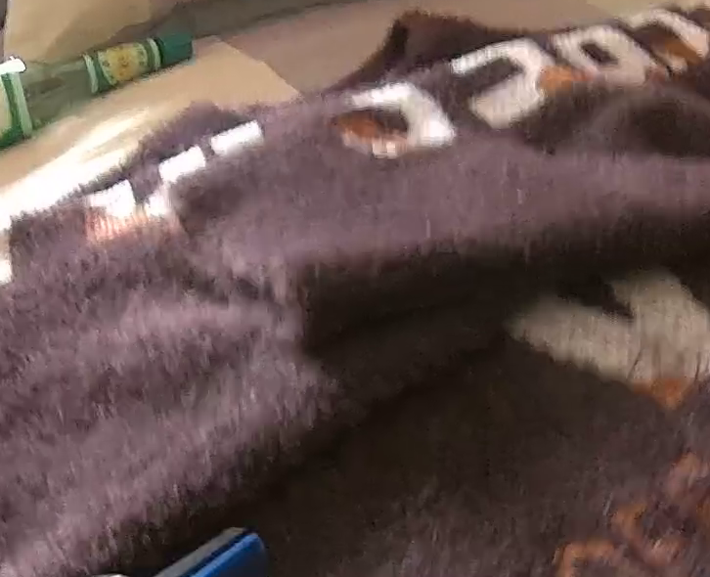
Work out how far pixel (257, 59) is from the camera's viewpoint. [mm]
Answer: 445
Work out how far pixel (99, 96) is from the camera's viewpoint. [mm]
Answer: 427
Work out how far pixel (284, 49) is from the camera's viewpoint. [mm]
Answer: 451
